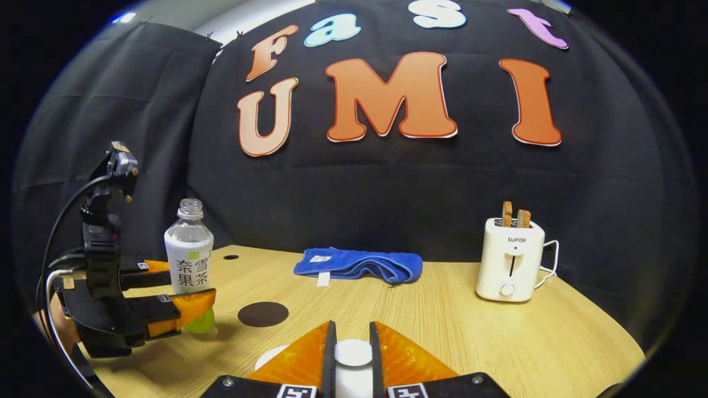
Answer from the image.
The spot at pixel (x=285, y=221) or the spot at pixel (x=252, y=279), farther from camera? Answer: The spot at pixel (x=285, y=221)
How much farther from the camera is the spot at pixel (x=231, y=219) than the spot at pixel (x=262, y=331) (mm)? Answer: ~502 mm
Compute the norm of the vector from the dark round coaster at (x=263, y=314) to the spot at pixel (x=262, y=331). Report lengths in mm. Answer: ~56 mm
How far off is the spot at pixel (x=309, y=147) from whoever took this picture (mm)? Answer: ~634 mm
